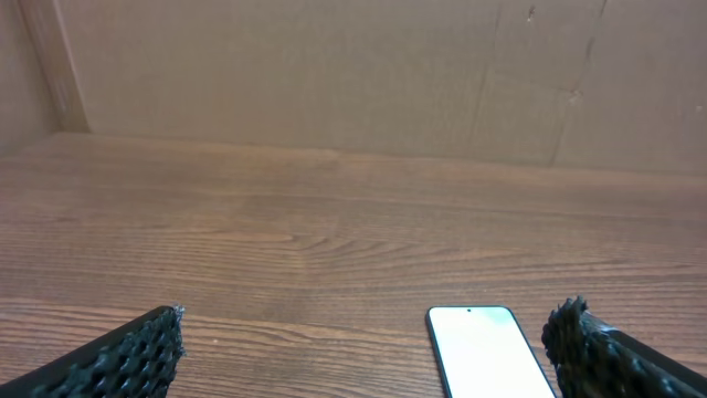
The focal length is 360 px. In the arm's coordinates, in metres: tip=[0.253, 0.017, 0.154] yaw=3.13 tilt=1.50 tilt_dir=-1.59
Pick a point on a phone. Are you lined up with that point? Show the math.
Phone: at (487, 360)
Going straight down, the gripper lands: below the image
Offset right in the image: about 0.116 m
Offset up in the image: about 0.113 m
Image right, in the arm's axes = (cos(yaw), sin(yaw)) = (cos(3.13), sin(3.13)) = (-1.000, 0.012)
Image up, in the arm's axes = (-sin(yaw), cos(yaw)) = (-0.012, -1.000)
Move = offset right * image right + offset up * image up = 0.116 * (-1.000, 0.012) + 0.113 * (-0.012, -1.000) = (-0.117, -0.112) m
New position = tip + move = (0.253, 0.017) + (-0.117, -0.112) = (0.136, -0.095) m
Length of the move = sqrt((-0.117)^2 + (-0.112)^2) = 0.162 m
Lined up (within 0.02 m)? 0.162 >= 0.02, so no
